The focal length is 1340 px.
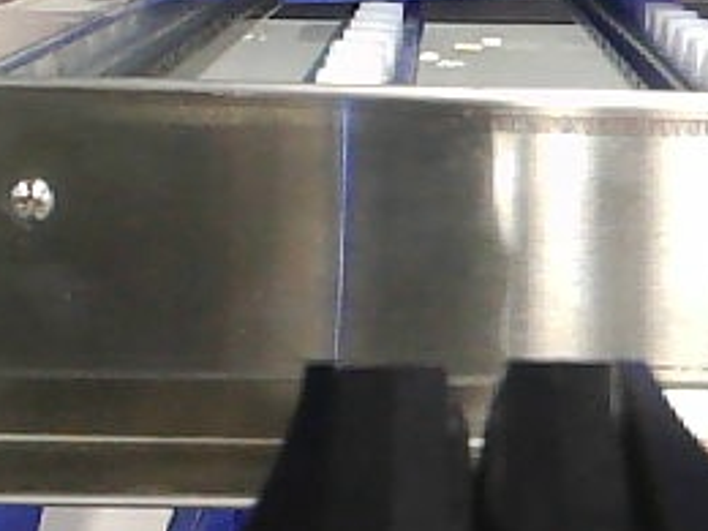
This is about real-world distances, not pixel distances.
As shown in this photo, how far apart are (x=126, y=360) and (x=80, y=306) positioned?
0.051 ft

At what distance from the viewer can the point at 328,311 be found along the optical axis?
0.968 ft

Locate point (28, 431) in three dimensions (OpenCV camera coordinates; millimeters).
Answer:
(-70, 35, 311)

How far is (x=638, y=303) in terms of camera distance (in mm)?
291

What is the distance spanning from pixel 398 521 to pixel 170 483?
8.90 inches

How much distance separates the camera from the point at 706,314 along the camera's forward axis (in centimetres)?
29.1

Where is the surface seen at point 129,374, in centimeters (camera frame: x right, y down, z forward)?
(-4.8, 2.3, 30.4)

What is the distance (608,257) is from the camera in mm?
287

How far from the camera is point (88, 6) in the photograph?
0.411 meters

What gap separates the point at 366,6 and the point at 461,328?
0.367 meters

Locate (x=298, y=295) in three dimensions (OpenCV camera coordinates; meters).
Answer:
(-0.012, 0.006, 0.294)

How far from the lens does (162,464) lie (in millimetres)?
312

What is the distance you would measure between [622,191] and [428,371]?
17.5 cm

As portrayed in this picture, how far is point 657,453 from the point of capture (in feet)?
0.328

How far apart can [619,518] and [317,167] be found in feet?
0.632

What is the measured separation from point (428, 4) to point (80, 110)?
460mm

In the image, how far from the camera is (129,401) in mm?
307

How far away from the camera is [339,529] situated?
0.304ft
